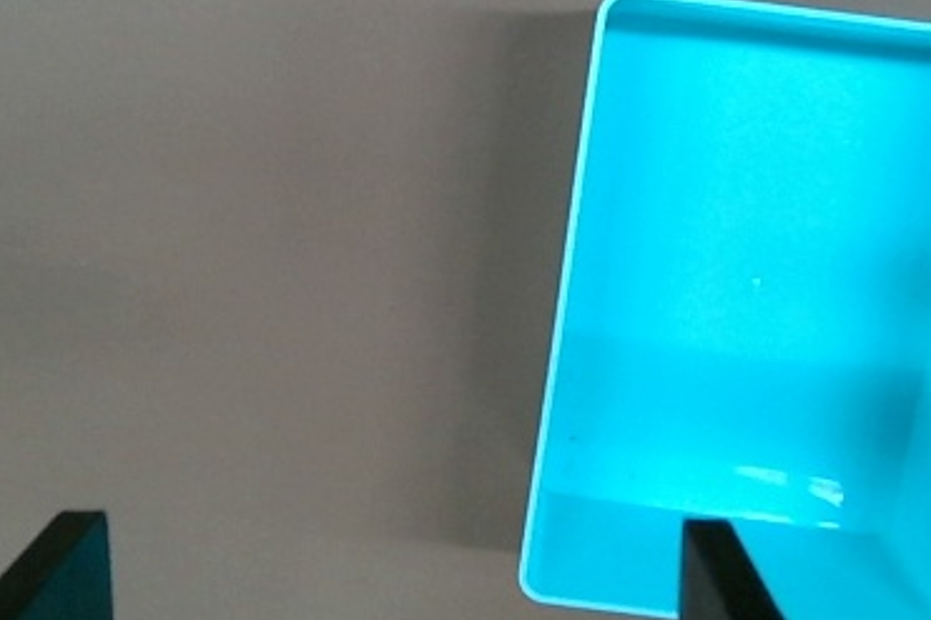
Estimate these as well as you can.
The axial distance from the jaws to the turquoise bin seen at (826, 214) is 0.373 m.
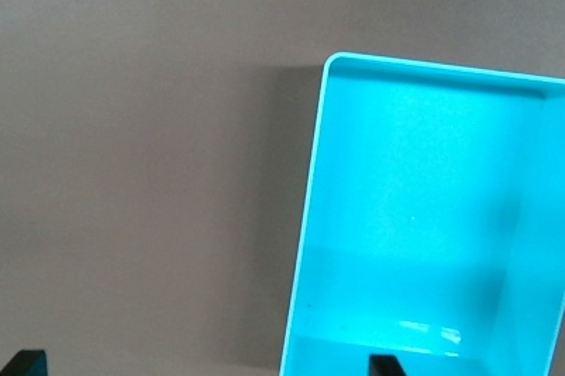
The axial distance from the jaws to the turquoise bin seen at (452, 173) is 0.372 m.
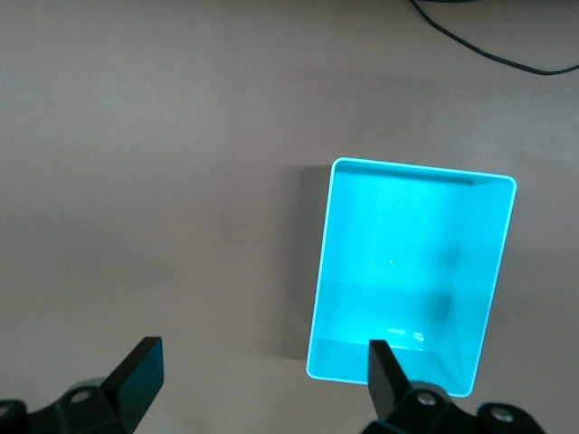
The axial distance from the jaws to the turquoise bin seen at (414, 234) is 0.375 m.
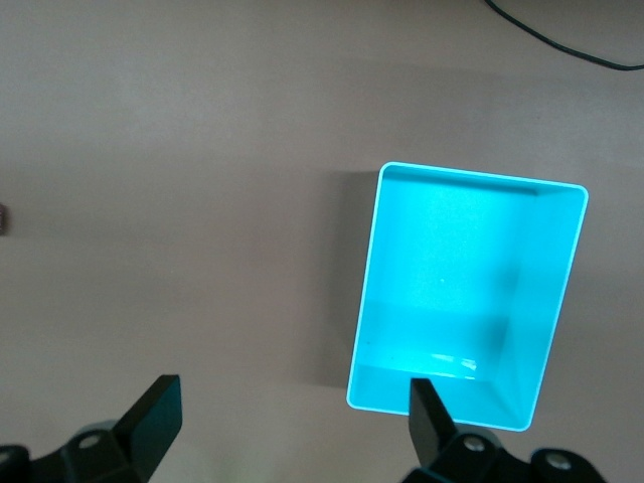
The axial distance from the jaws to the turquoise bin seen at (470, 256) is 0.372 m.
